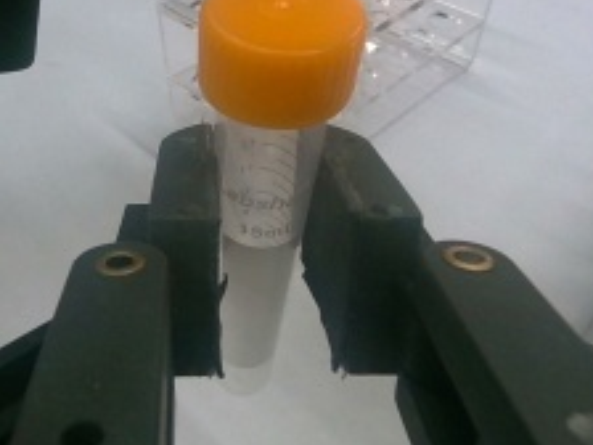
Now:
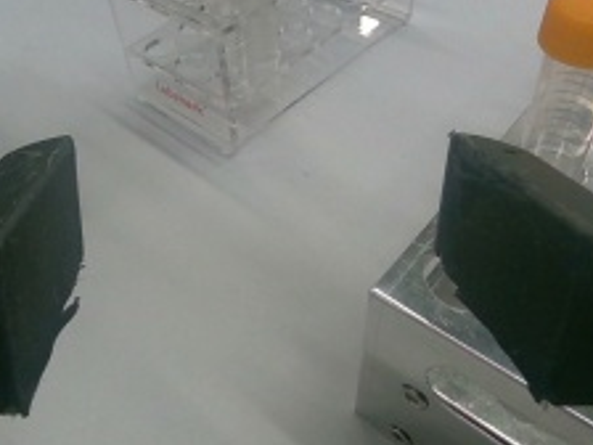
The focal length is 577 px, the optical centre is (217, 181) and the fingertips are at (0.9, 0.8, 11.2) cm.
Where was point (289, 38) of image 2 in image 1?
[356, 82]
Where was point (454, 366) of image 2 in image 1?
out of view
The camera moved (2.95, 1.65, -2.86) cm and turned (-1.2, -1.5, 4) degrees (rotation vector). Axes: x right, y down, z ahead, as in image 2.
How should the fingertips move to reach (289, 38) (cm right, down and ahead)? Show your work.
Match in image 1: (356, 82)
Lens distortion: small
With the camera's turn undone = (356, 82) rotated by (1.2, 1.5, -4) degrees = (365, 59)
Disparity in x = 365 - 289 = 76 px
Pixels from centre = 365 - 217 = 148 px
Depth = (focal length * move right - pixels from centre * move ahead) / disparity = (577 * 2.95 - 148 * (-2.86)) / 76 = (1702.15 - (-423.28)) / 76 = 2125.43 / 76 = 28.0 cm
Right of the camera = (x - centre x) * depth / focal length = (289 - 217) * 28.0 / 577 = 3.5 cm
Down from the camera = (y - centre y) * depth / focal length = (38 - 181) * 28.0 / 577 = -6.9 cm
Offset = (right, down, depth) - fingertips = (3.5, -6.9, 28.0) - (0.9, 0.8, 11.2) = (2.6, -7.7, 16.8) cm
Is that point where the fingertips would close? no
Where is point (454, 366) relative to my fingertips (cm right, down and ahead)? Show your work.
Match in image 1: out of view, so can't triangulate
Estimated depth ~ 13.5 cm
Right of the camera = (x - centre x) * depth / focal length = (454 - 217) * 13.5 / 577 = 5.5 cm
Down from the camera = (y - centre y) * depth / focal length = (366 - 181) * 13.5 / 577 = 4.3 cm
Offset = (right, down, depth) - fingertips = (5.5, 4.3, 13.5) - (0.9, 0.8, 11.2) = (4.6, 3.5, 2.3) cm
Is that point where the fingertips would close? no
